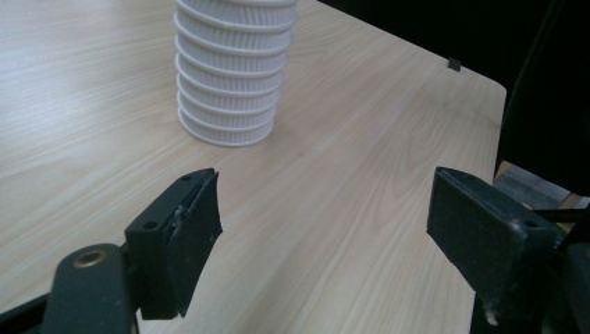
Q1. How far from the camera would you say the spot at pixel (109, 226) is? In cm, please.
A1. Maybe 16.7 centimeters.

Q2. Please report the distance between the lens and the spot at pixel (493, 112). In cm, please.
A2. Estimated at 39.0 centimeters.

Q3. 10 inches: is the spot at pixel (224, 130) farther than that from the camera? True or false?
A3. false

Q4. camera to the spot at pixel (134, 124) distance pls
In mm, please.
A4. About 227 millimeters.

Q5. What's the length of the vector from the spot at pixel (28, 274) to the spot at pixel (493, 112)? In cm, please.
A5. Roughly 47.4 centimeters in a straight line.

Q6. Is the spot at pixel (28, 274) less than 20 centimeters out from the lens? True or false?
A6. true

